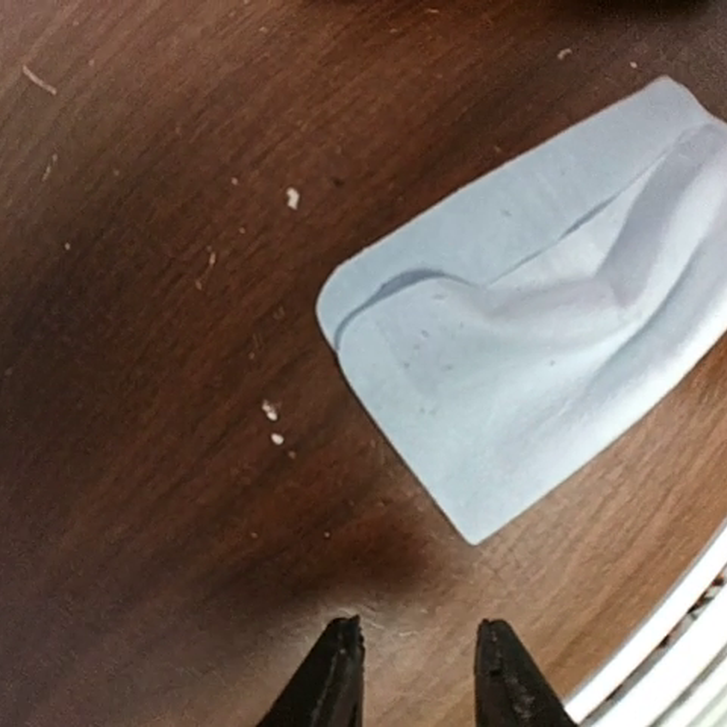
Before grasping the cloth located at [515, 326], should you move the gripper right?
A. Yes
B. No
A

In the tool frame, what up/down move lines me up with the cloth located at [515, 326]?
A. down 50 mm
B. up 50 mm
B

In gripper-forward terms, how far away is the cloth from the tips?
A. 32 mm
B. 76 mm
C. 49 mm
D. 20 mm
C

